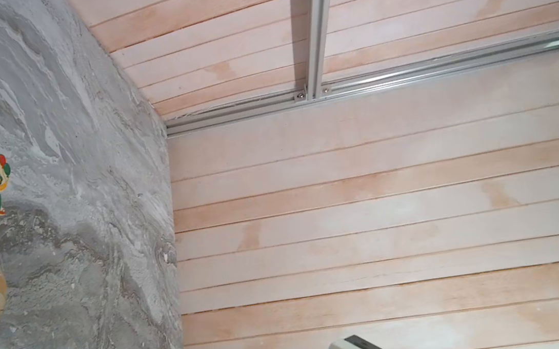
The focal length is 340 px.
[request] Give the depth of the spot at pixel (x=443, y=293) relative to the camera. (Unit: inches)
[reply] 30.7 inches from the camera.
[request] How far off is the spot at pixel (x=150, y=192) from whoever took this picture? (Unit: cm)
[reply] The camera is 65.5 centimetres from the spot at pixel (x=150, y=192).
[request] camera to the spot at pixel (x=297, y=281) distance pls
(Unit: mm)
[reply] The depth is 794 millimetres.
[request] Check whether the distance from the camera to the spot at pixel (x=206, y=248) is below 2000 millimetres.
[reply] yes
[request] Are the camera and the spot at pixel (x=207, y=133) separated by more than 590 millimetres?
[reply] yes
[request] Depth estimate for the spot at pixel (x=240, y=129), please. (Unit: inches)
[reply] Roughly 35.4 inches.
